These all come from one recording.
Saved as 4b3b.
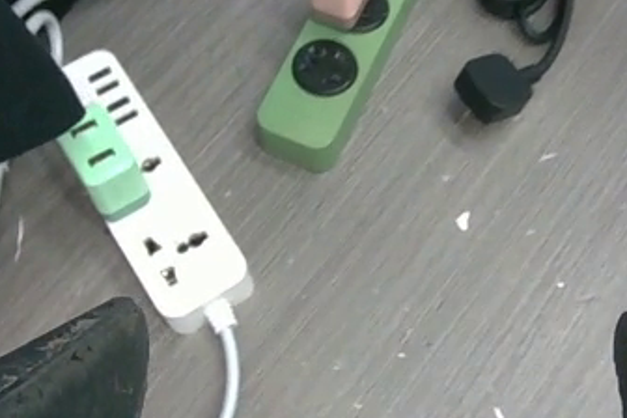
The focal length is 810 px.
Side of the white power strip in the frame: left.
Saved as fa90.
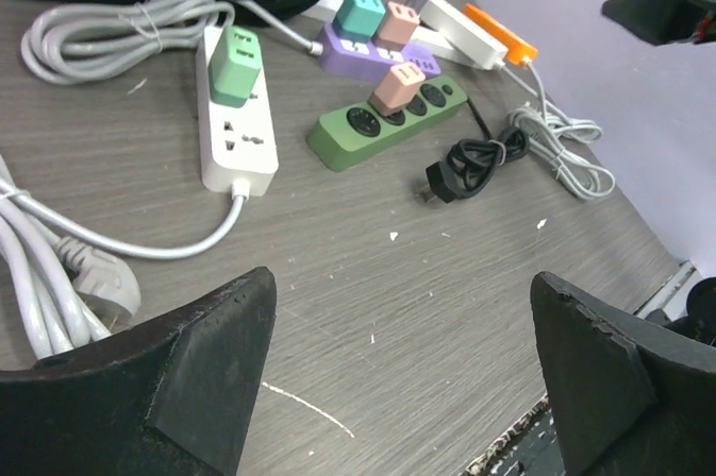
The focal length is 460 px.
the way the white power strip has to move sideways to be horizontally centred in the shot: right.
